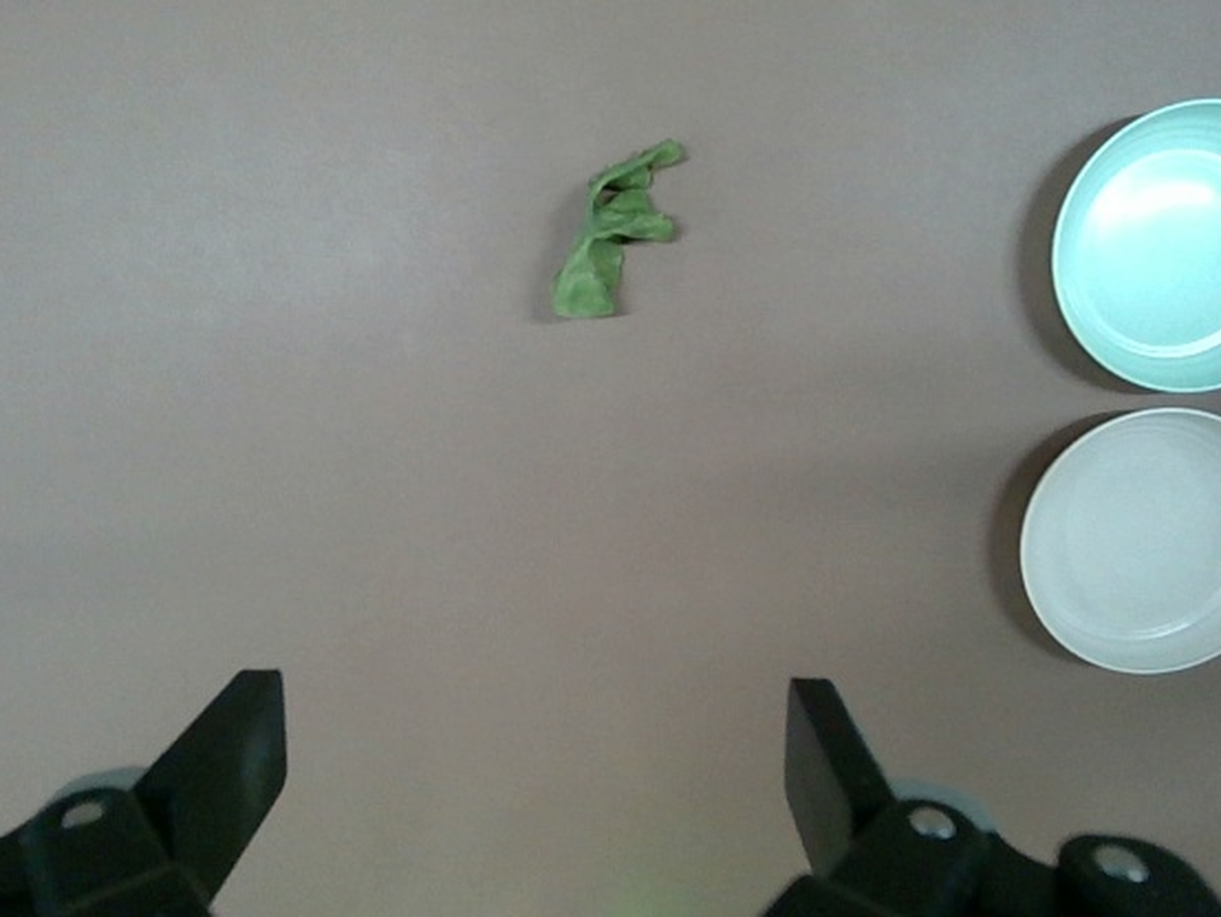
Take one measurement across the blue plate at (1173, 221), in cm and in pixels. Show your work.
Actual size ≈ 19.4 cm
Edges: (1170, 106), (1170, 391)
Apparent size = 391 - 106 = 285 px
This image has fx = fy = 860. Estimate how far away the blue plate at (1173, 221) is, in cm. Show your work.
Depth = focal length × actual size / apparent size = 860 × 19.4 / 285 = 58.5 cm
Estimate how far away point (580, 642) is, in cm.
65.0
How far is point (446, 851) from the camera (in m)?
0.676
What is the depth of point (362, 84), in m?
0.593
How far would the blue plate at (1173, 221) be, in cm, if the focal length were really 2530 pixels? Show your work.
Depth = focal length × actual size / apparent size = 2530 × 19.4 / 285 = 172.2 cm
